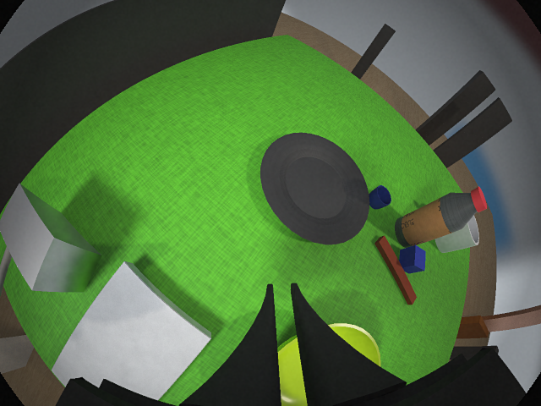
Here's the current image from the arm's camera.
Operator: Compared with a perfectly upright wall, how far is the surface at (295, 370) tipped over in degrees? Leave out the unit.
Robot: 90
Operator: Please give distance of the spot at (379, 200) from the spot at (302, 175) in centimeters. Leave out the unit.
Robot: 12
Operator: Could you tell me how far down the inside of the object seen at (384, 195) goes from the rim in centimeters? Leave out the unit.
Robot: 2
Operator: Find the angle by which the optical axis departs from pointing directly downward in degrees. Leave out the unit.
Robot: 28
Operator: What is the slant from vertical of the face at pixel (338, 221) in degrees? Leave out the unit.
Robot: 65
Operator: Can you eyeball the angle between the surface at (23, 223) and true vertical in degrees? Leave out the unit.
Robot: 90
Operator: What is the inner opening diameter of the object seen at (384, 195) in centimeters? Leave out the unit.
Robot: 3
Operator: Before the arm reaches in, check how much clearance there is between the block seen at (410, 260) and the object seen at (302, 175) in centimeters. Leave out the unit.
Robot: 9
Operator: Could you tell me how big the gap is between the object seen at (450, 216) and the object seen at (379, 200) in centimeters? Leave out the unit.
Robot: 4
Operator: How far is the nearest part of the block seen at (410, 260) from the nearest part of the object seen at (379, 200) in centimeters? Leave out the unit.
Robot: 7
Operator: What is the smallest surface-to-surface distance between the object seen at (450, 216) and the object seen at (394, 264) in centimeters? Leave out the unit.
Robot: 3
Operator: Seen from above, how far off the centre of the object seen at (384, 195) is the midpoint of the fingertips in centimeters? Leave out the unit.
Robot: 22
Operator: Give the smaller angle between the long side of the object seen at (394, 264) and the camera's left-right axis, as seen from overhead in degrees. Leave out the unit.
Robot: 56
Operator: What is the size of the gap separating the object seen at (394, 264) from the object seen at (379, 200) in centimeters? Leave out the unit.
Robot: 4
